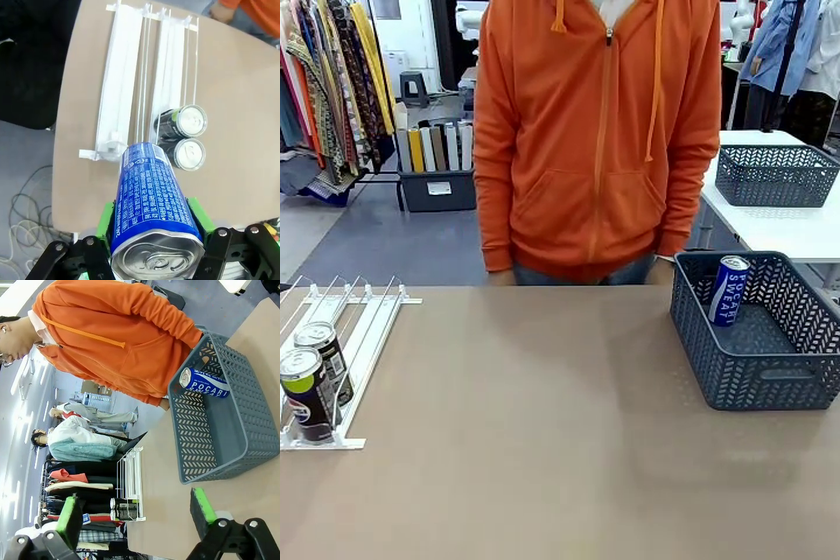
spatial distance the dispenser seen at x=122, y=70 to point x=172, y=89 ... 126 mm
estimated depth of point x=58, y=124 ... 432 mm
Euclidean the blue can seen at x=151, y=189–point x=27, y=261 ... 1566 mm
the dispenser seen at x=122, y=70 compared to the blue can seen at x=151, y=189, nearer ... the blue can
depth to point x=27, y=261 ... 1175 mm
point x=200, y=87–point x=58, y=124 distance ... 353 mm
distant one of point x=48, y=79, point x=172, y=89 ... point x=48, y=79
